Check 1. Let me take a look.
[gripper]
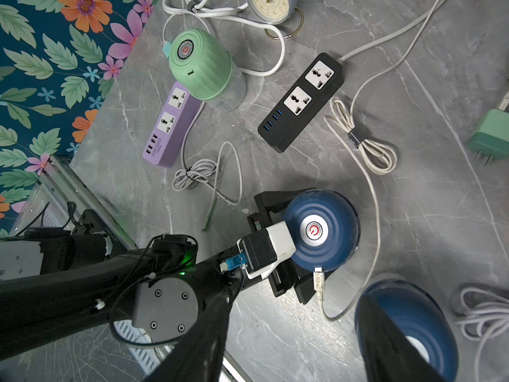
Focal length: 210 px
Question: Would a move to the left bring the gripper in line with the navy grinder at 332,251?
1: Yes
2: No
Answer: 2

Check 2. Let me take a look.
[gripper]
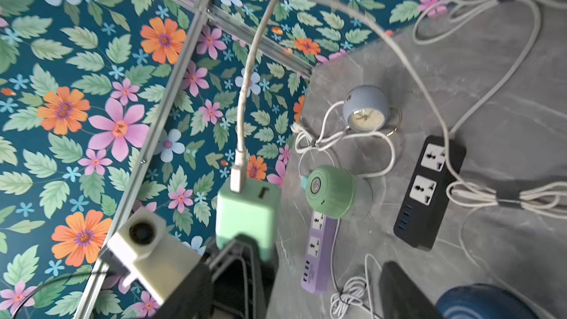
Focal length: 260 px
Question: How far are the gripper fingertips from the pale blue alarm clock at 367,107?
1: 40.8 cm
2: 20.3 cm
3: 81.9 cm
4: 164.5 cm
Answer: 1

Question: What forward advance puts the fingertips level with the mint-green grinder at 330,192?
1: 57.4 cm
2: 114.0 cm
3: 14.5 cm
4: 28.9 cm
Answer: 4

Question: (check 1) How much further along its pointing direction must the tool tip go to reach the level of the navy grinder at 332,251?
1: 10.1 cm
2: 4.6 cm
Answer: 1

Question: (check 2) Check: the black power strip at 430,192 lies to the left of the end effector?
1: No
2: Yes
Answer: 1

